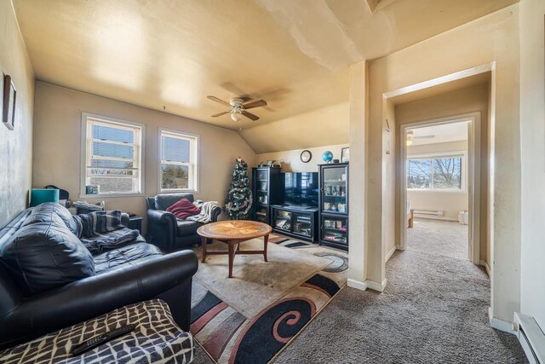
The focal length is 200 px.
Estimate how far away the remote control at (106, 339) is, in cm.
87.7
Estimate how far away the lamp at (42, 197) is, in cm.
250.2
